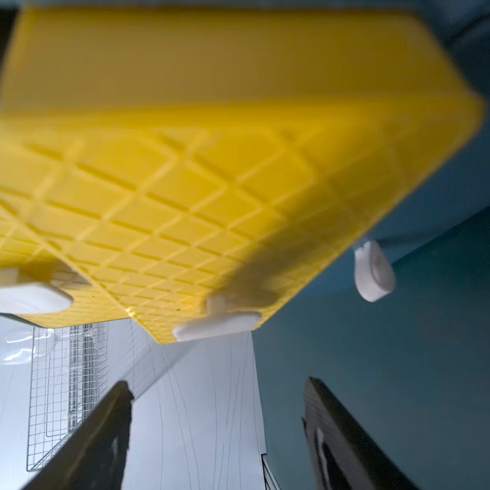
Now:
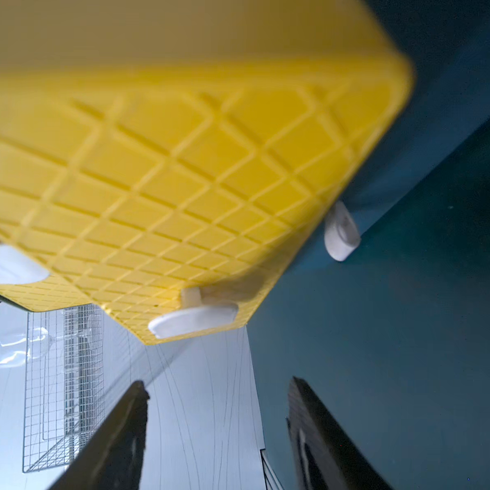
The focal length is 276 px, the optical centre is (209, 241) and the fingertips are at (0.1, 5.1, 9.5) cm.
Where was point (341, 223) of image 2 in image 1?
[373, 263]
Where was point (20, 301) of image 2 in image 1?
[34, 320]
